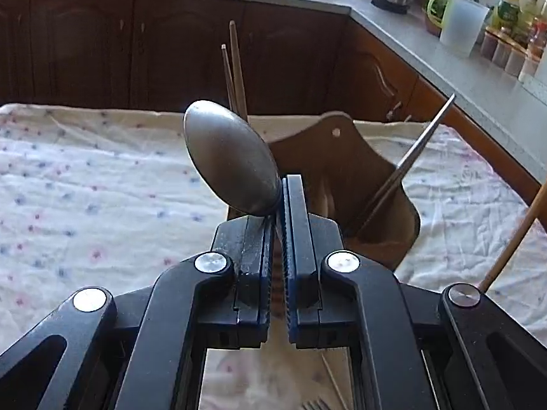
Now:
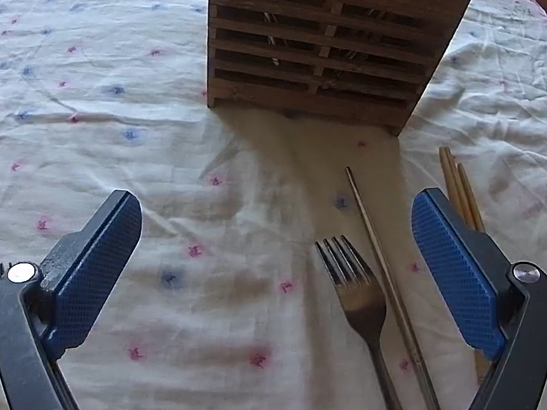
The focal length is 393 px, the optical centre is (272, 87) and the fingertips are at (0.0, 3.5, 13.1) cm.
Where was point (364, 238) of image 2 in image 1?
[335, 399]
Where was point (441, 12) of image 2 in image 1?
[390, 256]
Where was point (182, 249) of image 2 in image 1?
out of view
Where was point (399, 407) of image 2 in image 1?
out of view
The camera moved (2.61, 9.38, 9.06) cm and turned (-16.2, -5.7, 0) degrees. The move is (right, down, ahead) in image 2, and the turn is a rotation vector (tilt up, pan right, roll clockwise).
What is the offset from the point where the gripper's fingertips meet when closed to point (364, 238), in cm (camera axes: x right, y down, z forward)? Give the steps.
In image 1: (335, 399)
Lens distortion: too large to triangulate
Depth by eye ≈ 21.1 cm
Right of the camera ≈ 5.3 cm
Down from the camera ≈ 8.7 cm
From the fingertips = (right, down, depth) − fingertips = (5.3, 8.7, 21.1) − (0.0, 3.5, 13.1) = (5.3, 5.2, 8.0) cm
Is that point where the fingertips would close? no
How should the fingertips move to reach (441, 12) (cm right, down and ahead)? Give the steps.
In image 1: (390, 256)
Lens distortion: too large to triangulate
Depth by eye ≈ 20.6 cm
Right of the camera ≈ 9.7 cm
Down from the camera ≈ -4.3 cm
From the fingertips = (right, down, depth) − fingertips = (9.7, -4.3, 20.6) − (0.0, 3.5, 13.1) = (9.7, -7.8, 7.5) cm
Is that point where the fingertips would close? no
